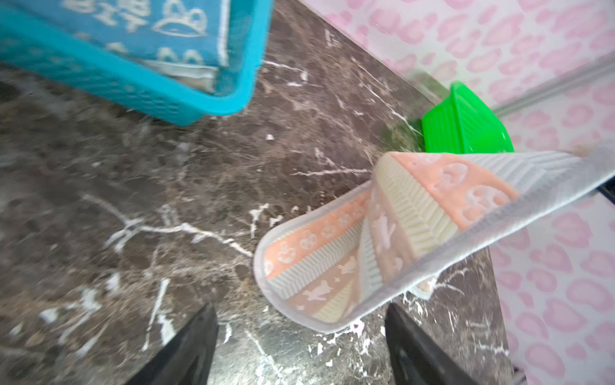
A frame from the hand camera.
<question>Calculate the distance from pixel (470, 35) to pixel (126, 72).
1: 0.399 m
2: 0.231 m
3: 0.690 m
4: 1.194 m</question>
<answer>3</answer>
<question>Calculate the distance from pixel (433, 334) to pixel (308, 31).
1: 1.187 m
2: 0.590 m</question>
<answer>2</answer>
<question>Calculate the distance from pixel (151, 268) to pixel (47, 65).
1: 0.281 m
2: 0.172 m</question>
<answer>2</answer>
